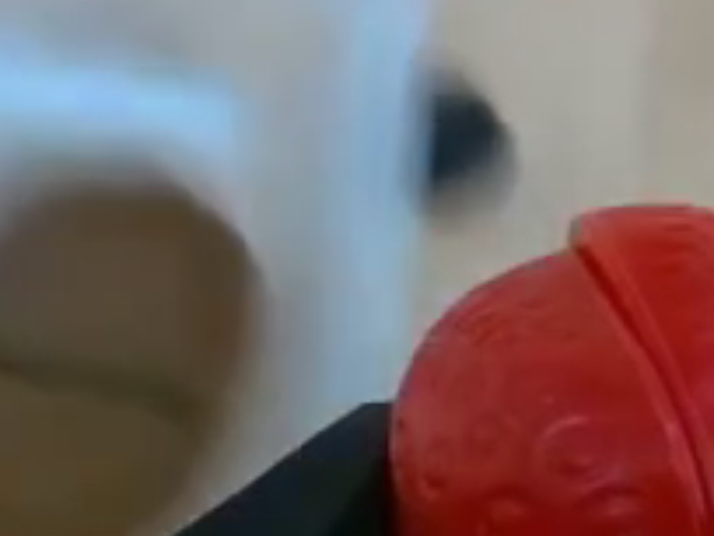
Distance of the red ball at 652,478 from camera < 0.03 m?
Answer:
no
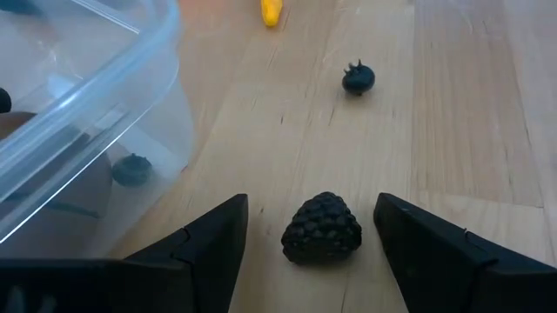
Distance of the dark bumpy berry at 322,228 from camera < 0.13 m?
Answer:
yes
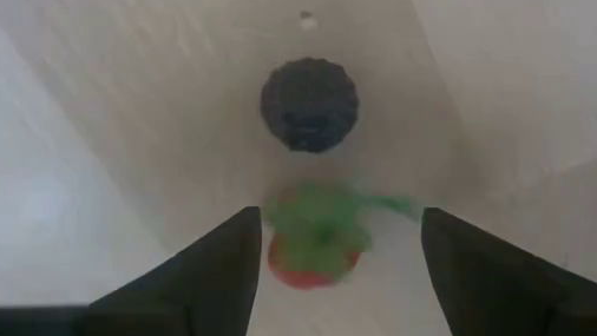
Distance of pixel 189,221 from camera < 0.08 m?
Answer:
no
